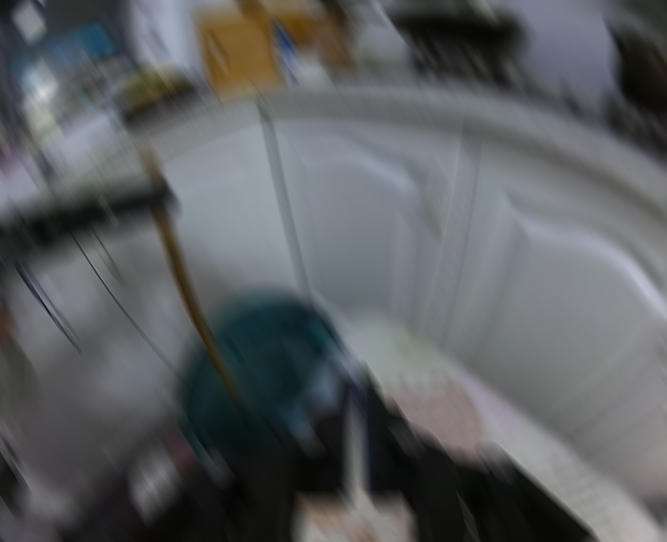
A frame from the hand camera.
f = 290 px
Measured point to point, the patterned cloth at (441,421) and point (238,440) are 7.5 inches apart.
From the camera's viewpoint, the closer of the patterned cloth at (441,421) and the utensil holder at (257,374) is the utensil holder.
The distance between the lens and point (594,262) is 10.2 inches.
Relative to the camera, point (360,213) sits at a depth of 21.6 inches.
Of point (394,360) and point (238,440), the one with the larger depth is point (394,360).
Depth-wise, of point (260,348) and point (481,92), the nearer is point (260,348).
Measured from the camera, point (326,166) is 21.3 inches away.
